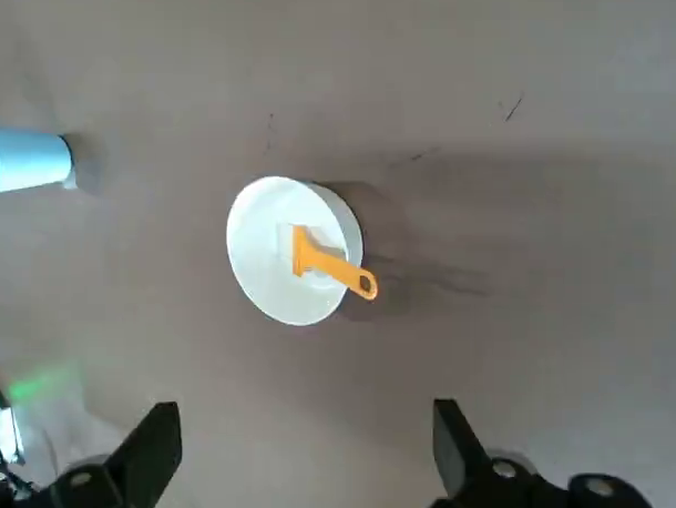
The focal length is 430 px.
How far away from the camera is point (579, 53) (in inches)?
9.61

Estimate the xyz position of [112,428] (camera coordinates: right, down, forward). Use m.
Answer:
(-0.358, 0.277, 0.674)

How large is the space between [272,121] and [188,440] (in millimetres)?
435

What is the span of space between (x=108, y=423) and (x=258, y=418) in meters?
0.35

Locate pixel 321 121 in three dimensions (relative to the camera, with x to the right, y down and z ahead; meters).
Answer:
(-0.013, -0.106, 0.341)

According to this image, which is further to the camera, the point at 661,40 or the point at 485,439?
the point at 485,439

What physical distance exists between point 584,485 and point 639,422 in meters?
0.24

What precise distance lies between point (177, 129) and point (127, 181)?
0.365ft

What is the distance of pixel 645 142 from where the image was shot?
0.24 meters

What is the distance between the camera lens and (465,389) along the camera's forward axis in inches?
13.24

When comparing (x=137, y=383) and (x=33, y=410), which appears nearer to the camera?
(x=137, y=383)

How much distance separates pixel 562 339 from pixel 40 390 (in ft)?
2.92

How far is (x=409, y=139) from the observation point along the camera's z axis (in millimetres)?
308

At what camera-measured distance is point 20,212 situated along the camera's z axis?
645 millimetres

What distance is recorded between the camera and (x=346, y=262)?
30.4cm

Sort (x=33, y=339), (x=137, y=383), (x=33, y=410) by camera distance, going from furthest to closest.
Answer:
(x=33, y=410)
(x=33, y=339)
(x=137, y=383)

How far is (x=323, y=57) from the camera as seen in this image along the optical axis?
0.33 m

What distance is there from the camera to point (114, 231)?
1.738 feet

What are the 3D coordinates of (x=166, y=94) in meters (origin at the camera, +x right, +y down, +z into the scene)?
(-0.170, -0.158, 0.423)

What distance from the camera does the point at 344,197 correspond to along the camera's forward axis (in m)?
0.35

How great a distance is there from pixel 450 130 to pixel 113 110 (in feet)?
1.25

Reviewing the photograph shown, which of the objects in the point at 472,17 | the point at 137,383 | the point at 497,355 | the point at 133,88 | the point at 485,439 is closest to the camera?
the point at 472,17

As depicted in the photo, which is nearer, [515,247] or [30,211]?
[515,247]
